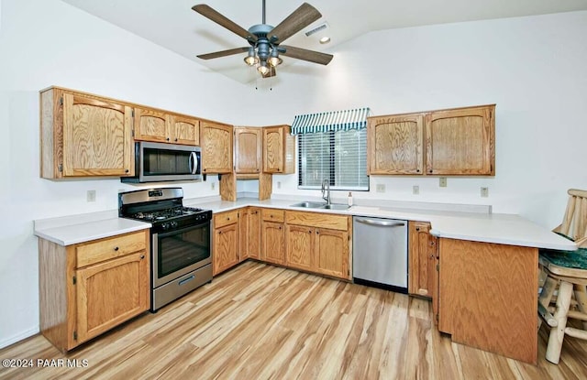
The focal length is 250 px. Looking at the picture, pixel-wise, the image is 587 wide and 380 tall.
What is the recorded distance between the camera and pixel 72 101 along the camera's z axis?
2.12 metres

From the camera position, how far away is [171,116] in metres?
2.97

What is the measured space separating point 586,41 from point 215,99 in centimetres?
444

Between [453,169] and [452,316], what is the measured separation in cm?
153

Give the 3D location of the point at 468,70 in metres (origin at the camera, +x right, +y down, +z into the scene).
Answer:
(2.07, -1.42, 2.97)

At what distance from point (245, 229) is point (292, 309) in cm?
151

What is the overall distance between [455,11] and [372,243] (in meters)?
2.76

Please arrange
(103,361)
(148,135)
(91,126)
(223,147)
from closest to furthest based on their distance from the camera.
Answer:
(103,361) < (91,126) < (148,135) < (223,147)

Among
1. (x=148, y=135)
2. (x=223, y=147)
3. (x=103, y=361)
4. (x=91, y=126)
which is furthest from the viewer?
(x=223, y=147)

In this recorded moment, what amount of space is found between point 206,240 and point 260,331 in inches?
51.8

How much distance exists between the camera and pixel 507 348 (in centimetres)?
192

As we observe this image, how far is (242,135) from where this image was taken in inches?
156

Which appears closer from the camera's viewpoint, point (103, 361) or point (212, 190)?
point (103, 361)

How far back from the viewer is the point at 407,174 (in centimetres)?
304

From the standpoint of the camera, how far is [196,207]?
3.46 meters

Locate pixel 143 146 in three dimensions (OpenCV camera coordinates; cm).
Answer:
(-158, -46, 266)

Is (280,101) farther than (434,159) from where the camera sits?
Yes

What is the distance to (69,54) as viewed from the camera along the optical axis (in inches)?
93.1

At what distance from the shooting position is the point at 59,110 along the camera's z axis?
2064 millimetres

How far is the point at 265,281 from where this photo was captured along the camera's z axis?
10.7ft

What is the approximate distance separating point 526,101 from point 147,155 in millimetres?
4163

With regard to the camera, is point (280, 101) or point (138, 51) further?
point (280, 101)

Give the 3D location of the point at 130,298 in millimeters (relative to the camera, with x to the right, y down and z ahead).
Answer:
(-1500, 997, 2316)
